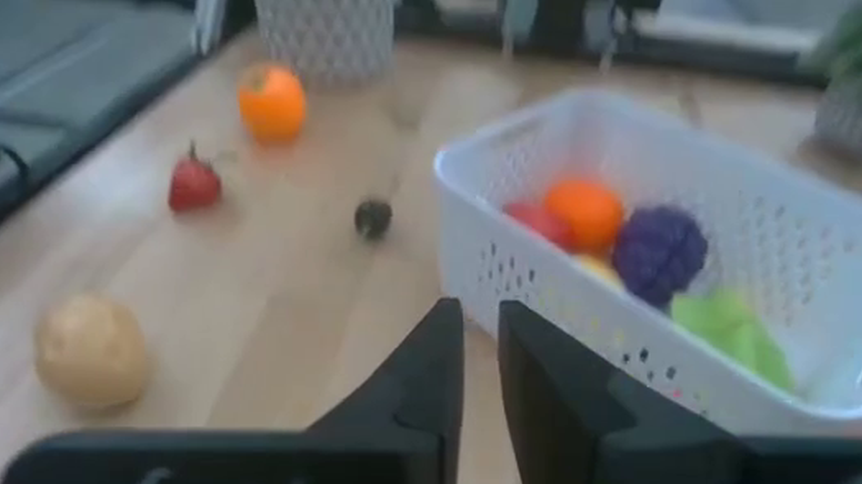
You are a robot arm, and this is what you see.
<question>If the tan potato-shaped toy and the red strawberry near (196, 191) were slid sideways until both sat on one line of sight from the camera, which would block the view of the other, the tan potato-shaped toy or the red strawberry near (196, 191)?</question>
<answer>the tan potato-shaped toy</answer>
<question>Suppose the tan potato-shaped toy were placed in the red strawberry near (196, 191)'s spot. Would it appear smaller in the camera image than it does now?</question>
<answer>yes</answer>
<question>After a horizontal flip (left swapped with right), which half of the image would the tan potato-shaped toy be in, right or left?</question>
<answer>right</answer>
